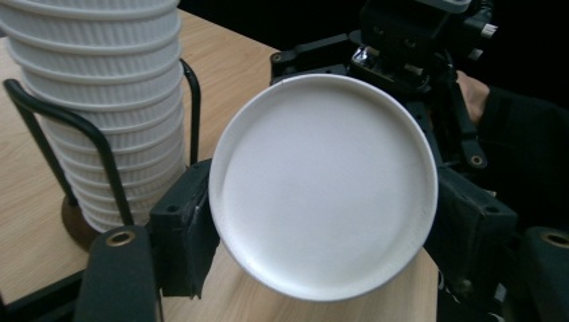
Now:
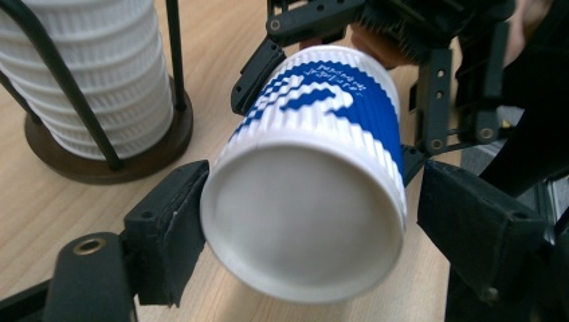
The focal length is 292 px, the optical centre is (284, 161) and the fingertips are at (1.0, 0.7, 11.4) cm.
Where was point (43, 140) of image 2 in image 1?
[75, 219]
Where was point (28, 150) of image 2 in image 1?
[61, 228]
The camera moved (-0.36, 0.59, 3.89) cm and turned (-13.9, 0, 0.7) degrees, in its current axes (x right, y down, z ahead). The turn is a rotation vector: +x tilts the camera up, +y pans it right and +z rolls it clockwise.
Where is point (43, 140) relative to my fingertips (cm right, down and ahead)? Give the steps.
Same point in image 1: (75, 219)
Lens distortion: small
Corrected for the turn = (75, 219) rotated by (13.9, 0, -0.7) degrees = (79, 150)
Shift in x = 79 - 43 = 36 px
Pixels from centre = 79 - 284 = -205 px
Depth = (focal length · move right - pixels from centre · move ahead) / shift = (292 · (-0.36) - (-205) · 3.89) / 36 = (-105.12 - (-797.45)) / 36 = 692.33 / 36 = 19.2 cm
Right of the camera ≈ -16.1 cm
Down from the camera ≈ -1.4 cm
From the fingertips = (right, down, depth) - fingertips = (-16.1, -1.4, 19.2) - (1.0, 0.7, 11.4) = (-17.1, -2.1, 7.8) cm
Would the fingertips close on that exact spot? no
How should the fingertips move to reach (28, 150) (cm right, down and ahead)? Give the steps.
Same point in image 1: (61, 228)
Lens distortion: small
Corrected for the turn = (61, 228) rotated by (13.9, 0, -0.7) degrees = (67, 159)
Shift in x = 67 - 28 = 39 px
Pixels from centre = 67 - 284 = -217 px
Depth = (focal length · move right - pixels from centre · move ahead) / shift = (292 · (-0.36) - (-217) · 3.89) / 39 = (-105.12 - (-844.13)) / 39 = 739.01 / 39 = 18.9 cm
Right of the camera ≈ -16.8 cm
Down from the camera ≈ -0.7 cm
From the fingertips = (right, down, depth) - fingertips = (-16.8, -0.7, 18.9) - (1.0, 0.7, 11.4) = (-17.8, -1.4, 7.5) cm
Would the fingertips close on that exact spot? no
